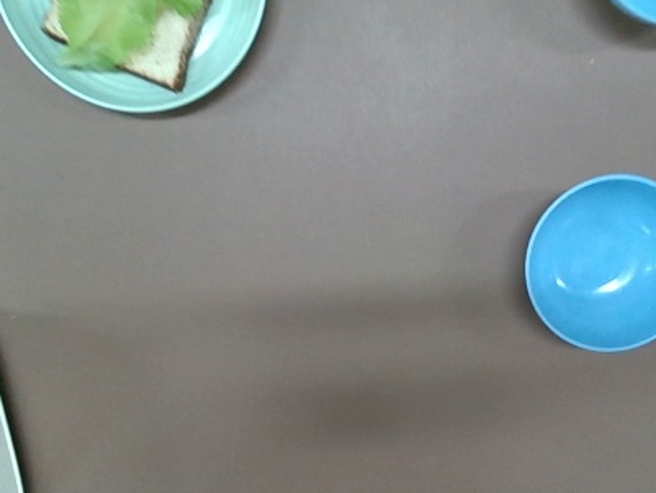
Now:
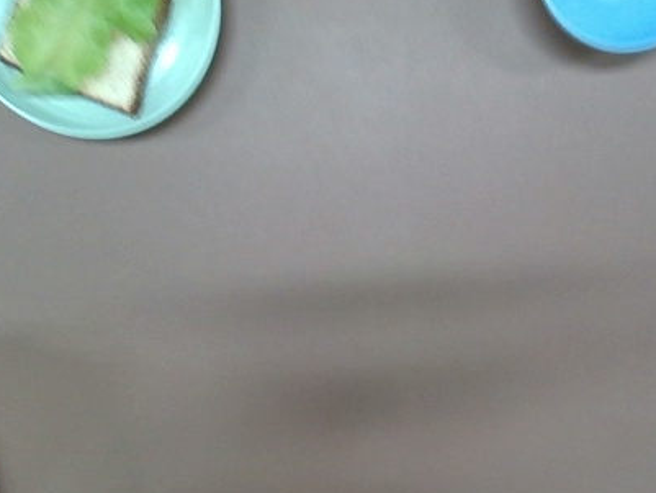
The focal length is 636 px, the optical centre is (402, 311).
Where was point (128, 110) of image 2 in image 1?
[171, 85]
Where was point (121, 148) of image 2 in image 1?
[163, 123]
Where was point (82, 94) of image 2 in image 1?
[126, 68]
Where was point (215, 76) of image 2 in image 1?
[259, 51]
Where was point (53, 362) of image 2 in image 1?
[89, 342]
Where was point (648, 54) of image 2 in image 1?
out of view
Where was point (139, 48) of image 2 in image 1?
[185, 22]
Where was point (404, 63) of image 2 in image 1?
[451, 40]
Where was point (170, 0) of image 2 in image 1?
out of view
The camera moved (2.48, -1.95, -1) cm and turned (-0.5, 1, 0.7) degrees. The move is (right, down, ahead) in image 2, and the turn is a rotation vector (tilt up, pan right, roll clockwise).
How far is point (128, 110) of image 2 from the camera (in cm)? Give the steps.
Match in image 1: (171, 85)
Lens distortion: small
Corrected for the turn = (171, 85) rotated by (0.5, -1, -0.7) degrees = (155, 80)
Disparity in y = 80 - 110 = -30 px
Pixels from centre = 80 - 311 = -231 px
Depth = (focal length × move down - pixels from centre × move ahead) / disparity = (636 × (-1.95) - (-231) × (-1)) / (-30) = (-1240.2 - 231) / (-30) = -1471.2 / (-30) = 49.0 cm
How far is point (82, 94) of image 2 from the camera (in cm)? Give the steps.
Match in image 1: (126, 68)
Lens distortion: small
Corrected for the turn = (126, 68) rotated by (0.5, -1, -0.7) degrees = (109, 63)
Disparity in y = 63 - 94 = -31 px
Pixels from centre = 63 - 311 = -248 px
Depth = (focal length × move down - pixels from centre × move ahead) / disparity = (636 × (-1.95) - (-248) × (-1)) / (-31) = (-1240.2 - 248) / (-31) = -1488.2 / (-31) = 48.0 cm
